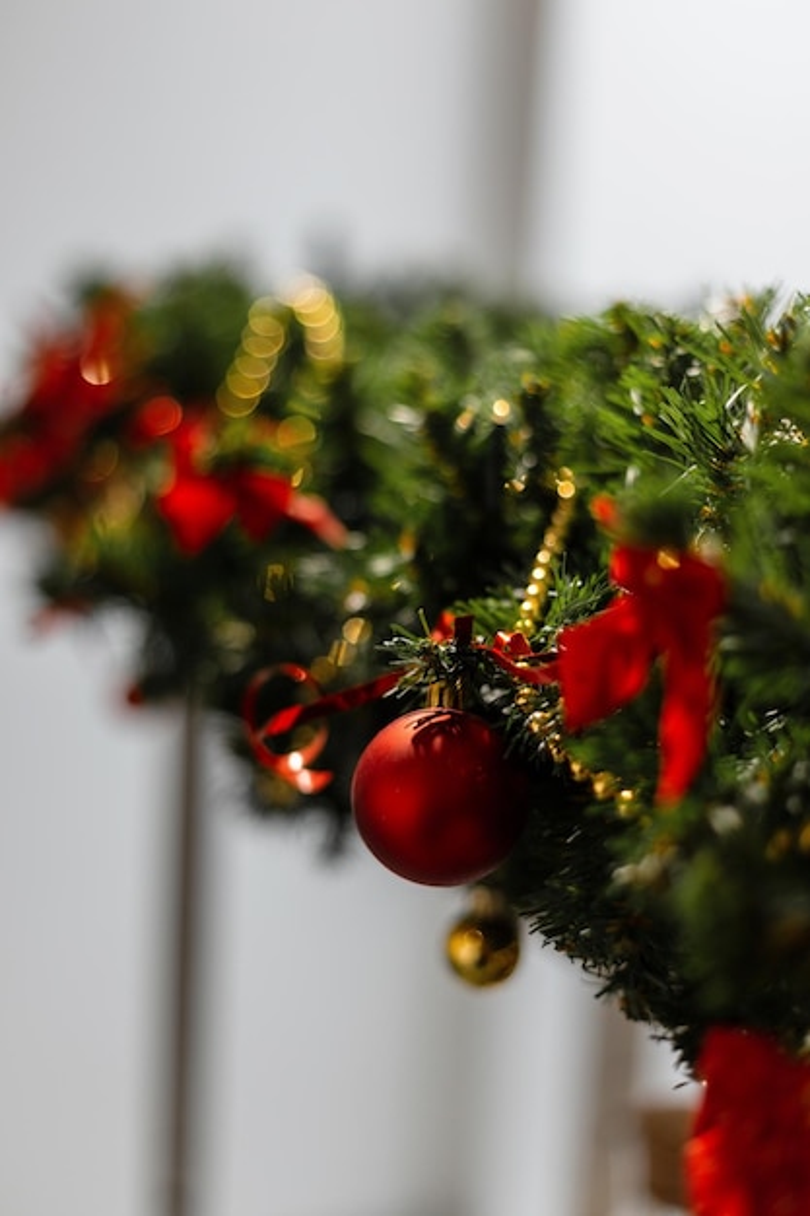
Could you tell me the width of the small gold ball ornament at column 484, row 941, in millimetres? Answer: 29
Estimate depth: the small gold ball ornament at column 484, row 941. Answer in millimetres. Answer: 726
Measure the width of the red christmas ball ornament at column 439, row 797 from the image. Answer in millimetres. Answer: 60
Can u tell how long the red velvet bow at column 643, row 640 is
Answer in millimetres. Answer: 76
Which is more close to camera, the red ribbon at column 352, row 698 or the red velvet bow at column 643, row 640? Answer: red velvet bow
